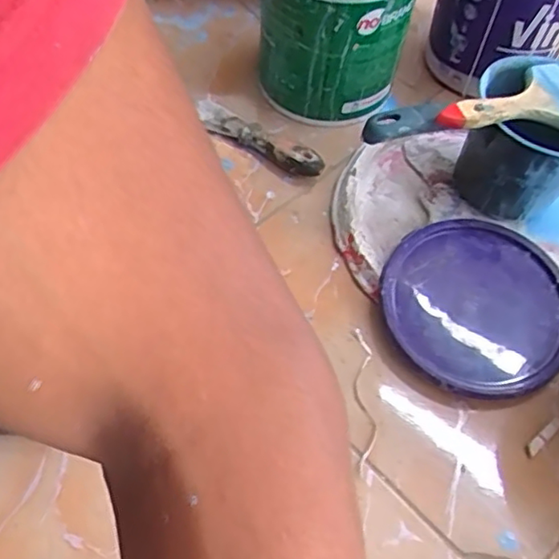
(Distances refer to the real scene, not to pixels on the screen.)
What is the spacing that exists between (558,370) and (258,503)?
502 millimetres

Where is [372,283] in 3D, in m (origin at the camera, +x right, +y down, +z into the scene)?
(0.093, 0.004, 0.624)

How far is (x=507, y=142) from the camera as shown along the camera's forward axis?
584 mm

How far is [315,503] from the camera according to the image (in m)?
0.15

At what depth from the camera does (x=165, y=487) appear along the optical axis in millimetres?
142

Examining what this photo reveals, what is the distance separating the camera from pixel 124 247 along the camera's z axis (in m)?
0.13

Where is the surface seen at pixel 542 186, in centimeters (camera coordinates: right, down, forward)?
(25.8, -9.1, 61.4)

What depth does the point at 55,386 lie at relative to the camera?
0.13m

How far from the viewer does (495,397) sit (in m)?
0.57

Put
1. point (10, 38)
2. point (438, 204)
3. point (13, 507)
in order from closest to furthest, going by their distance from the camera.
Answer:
point (10, 38) < point (13, 507) < point (438, 204)

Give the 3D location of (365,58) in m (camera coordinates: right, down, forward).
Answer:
(0.096, -0.247, 0.685)

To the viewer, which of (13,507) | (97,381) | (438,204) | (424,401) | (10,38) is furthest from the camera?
(438,204)

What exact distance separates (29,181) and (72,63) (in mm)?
25

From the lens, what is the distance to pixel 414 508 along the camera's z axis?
1.728 feet

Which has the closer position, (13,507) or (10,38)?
(10,38)

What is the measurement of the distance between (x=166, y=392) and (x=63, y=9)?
83 millimetres

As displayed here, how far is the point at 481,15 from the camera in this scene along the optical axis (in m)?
0.69

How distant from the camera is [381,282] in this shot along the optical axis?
61.1 cm

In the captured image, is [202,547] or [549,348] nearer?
[202,547]

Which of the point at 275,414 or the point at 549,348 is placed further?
the point at 549,348

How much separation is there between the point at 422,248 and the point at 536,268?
11.4 cm

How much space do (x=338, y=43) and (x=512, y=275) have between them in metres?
0.30

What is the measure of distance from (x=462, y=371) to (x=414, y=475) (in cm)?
10.6
